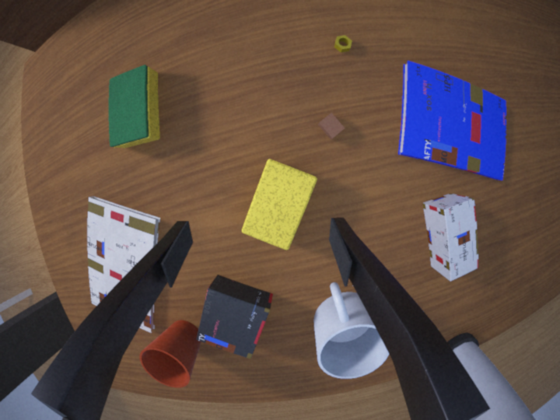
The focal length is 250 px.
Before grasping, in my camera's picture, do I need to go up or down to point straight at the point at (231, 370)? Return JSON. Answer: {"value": "down"}
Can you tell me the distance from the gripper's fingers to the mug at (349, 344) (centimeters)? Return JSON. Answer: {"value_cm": 27.5}
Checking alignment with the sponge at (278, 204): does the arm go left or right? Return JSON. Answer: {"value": "right"}
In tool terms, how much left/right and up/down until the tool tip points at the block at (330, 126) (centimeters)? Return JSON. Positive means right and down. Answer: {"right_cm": 7.2, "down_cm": -3.8}
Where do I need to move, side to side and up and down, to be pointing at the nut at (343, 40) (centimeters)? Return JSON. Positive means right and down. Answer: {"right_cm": 9.4, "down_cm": -14.9}
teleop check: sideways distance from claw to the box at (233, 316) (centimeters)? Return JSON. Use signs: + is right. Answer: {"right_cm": -4.3}
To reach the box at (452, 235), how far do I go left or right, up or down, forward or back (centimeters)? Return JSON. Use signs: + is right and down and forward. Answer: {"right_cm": 20.8, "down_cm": 5.9, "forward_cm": 7.8}
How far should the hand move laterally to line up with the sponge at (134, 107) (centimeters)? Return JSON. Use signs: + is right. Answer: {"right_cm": -16.5}
